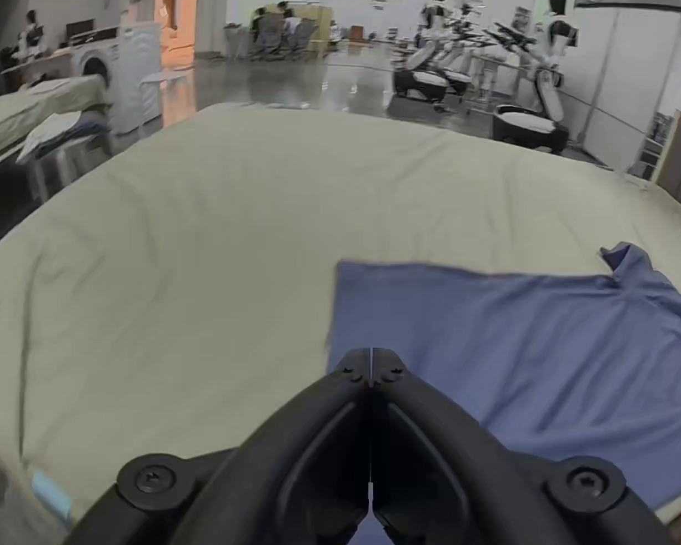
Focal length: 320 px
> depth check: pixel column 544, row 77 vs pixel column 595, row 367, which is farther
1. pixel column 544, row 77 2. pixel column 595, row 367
1
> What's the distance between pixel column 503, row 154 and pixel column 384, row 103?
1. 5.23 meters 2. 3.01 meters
2
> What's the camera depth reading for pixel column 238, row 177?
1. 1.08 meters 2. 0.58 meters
2
